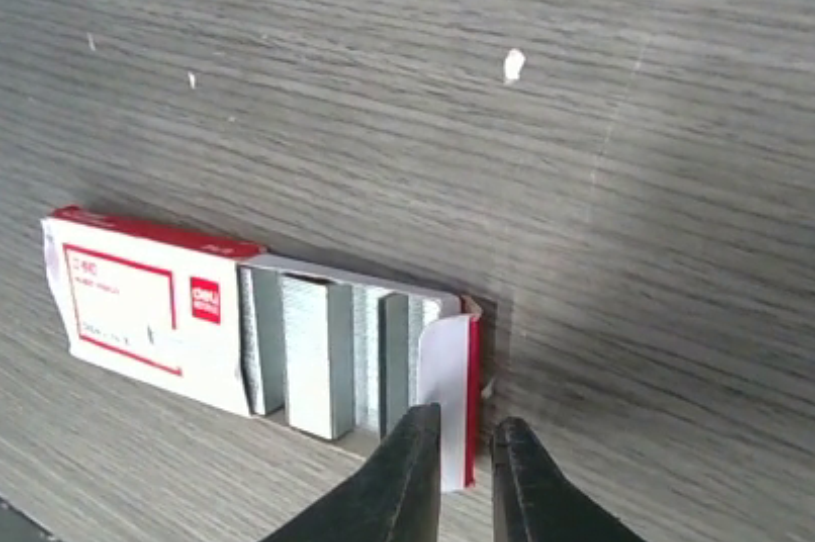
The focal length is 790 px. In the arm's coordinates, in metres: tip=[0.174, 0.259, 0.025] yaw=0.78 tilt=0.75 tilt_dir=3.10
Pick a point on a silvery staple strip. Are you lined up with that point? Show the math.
Silvery staple strip: pixel (316, 304)
Where the gripper would land if lowered vertically: (468, 424)
Offset right in the image ≈ -0.036 m
Offset up in the image ≈ 0.017 m
Image right, in the arm's axes = (cos(yaw), sin(yaw)) = (cos(0.78), sin(0.78)) = (0.711, 0.703)
Image up, in the arm's axes = (-sin(yaw), cos(yaw)) = (-0.703, 0.711)
Move = offset right × image right + offset up × image up = -0.036 × (0.711, 0.703) + 0.017 × (-0.703, 0.711) = (-0.038, -0.013) m
Target = tip + move = (0.174, 0.259) + (-0.038, -0.013) = (0.136, 0.246) m
Distance to move = √((-0.038)² + (-0.013)²) = 0.040 m
Lined up (within 0.02 m)? 0.040 ≥ 0.02, so no
